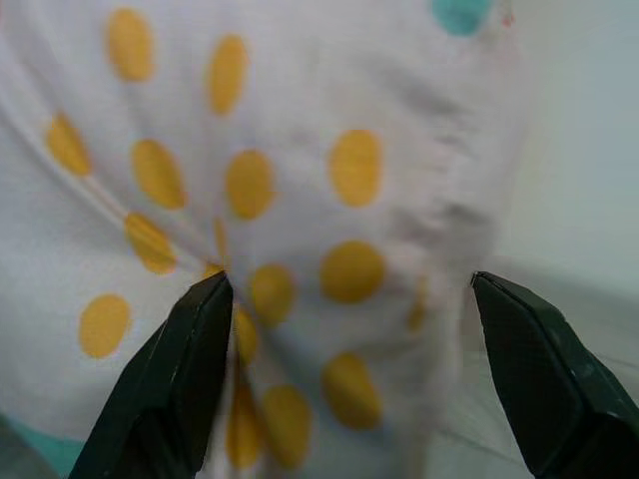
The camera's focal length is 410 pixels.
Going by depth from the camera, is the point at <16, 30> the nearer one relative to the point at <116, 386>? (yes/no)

no

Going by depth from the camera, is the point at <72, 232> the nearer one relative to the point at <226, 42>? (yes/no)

no

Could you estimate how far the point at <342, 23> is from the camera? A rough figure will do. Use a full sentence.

The point at <342, 23> appears at a camera distance of 79 mm.

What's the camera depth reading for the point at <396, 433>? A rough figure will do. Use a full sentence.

Looking through the camera, the point at <396, 433> is about 85 mm away.

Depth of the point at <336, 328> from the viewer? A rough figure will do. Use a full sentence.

The point at <336, 328> sits 83 mm from the camera.

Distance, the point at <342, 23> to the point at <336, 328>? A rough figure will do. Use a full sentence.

The segment joining the point at <342, 23> and the point at <336, 328> has a length of 60 mm.

